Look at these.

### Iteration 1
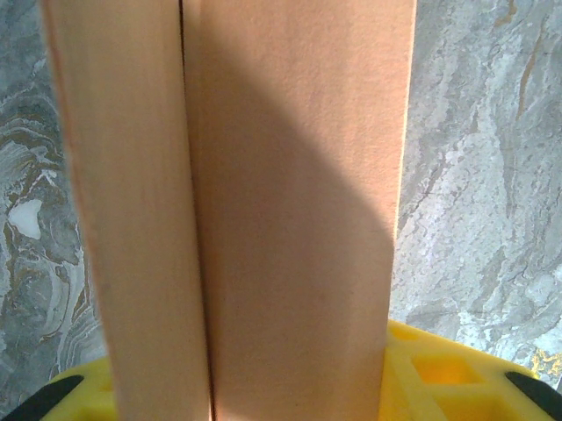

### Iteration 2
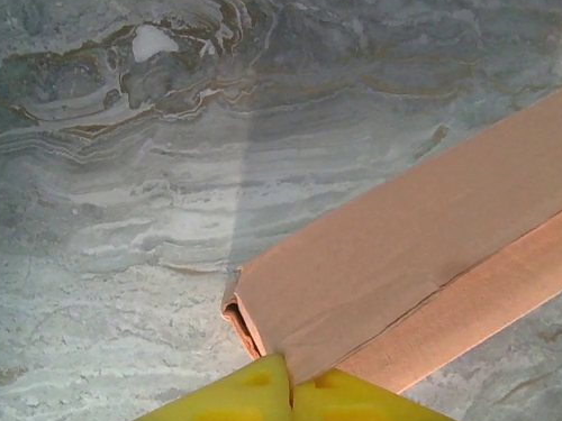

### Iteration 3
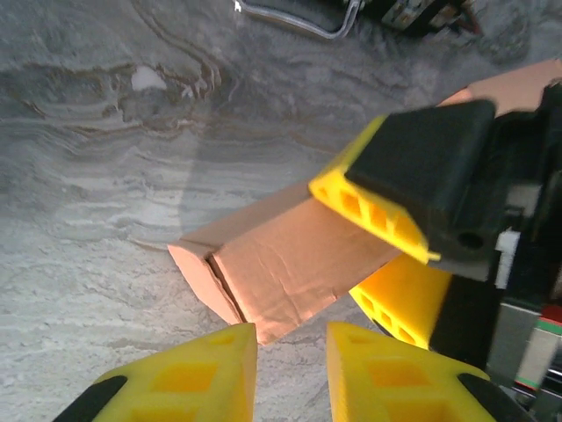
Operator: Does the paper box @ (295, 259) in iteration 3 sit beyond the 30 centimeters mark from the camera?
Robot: no
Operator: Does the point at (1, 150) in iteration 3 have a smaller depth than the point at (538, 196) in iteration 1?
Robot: no
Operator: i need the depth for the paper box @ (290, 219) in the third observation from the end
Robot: 6.2 centimeters
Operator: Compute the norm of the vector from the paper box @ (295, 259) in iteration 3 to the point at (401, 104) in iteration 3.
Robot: 23.5 centimeters
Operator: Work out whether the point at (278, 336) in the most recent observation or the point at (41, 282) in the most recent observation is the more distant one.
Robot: the point at (41, 282) in the most recent observation
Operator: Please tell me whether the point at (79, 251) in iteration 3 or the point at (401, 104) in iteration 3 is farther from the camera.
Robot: the point at (401, 104) in iteration 3
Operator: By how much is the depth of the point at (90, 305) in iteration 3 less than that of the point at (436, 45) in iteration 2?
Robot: 4.0 centimeters
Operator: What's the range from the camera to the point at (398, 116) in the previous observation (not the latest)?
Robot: 22.7 centimeters
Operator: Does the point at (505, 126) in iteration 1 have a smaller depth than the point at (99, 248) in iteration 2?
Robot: yes
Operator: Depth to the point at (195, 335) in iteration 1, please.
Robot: 6.4 centimeters
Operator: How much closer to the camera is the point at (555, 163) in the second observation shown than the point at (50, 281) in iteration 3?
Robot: 8.9 centimeters
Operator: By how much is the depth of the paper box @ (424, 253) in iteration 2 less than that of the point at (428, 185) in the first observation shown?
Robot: 7.2 centimeters
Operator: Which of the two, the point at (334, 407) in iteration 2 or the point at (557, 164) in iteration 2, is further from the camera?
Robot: the point at (557, 164) in iteration 2
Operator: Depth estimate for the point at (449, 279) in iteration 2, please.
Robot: 8.5 centimeters
